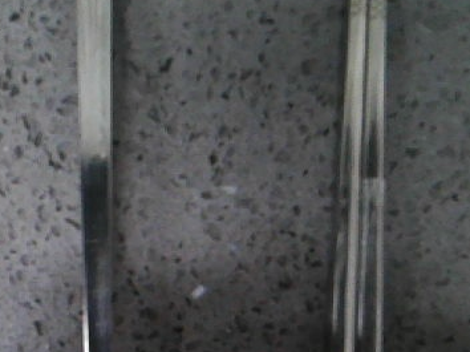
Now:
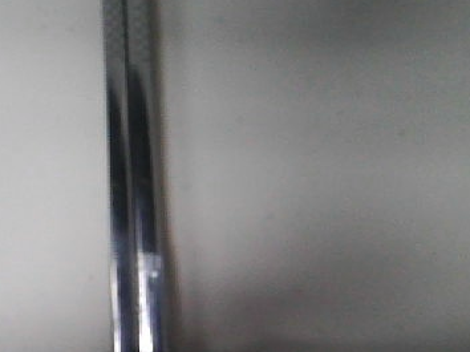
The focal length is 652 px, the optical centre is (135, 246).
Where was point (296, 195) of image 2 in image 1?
out of view
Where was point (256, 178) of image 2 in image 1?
out of view
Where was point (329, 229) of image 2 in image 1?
out of view
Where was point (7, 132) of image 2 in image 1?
out of view
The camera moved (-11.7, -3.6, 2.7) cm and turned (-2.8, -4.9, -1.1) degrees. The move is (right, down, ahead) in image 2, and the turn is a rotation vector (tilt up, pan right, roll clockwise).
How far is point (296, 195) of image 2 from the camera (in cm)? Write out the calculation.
Same point in image 1: out of view, so can't triangulate
Estimated depth ≈ 12.4 cm
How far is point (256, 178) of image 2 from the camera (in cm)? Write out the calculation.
Same point in image 1: out of view, so can't triangulate
Estimated depth ≈ 12.4 cm
